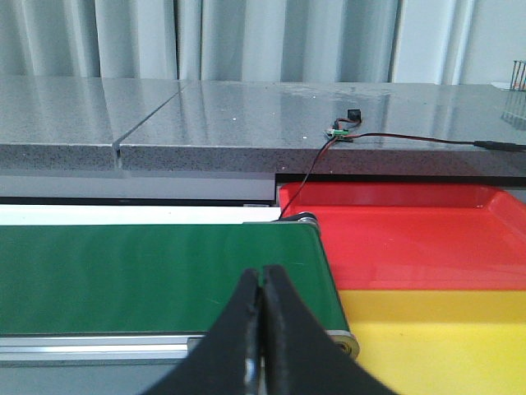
(1) Work out how much the end effector should move sideways and vertically to point at the yellow plastic tray located at column 430, row 341. Answer in a sentence.
Solution: Aligning the claw with the yellow plastic tray located at column 430, row 341 in the end effector's frame takes 143 mm right and 179 mm down.
(2) Figure out the distance from the fingertips to the red plastic tray located at column 393, row 236. Answer in a sentence.
Solution: From the end effector fingertips to the red plastic tray located at column 393, row 236 it is 438 mm.
(3) Quick check: fingertips to the yellow plastic tray located at column 430, row 341, along the approach axis, how far? Answer in a sentence.
Solution: Counting only the direction the gripper points, the yellow plastic tray located at column 430, row 341 is ahead of the jaw tips by 189 mm.
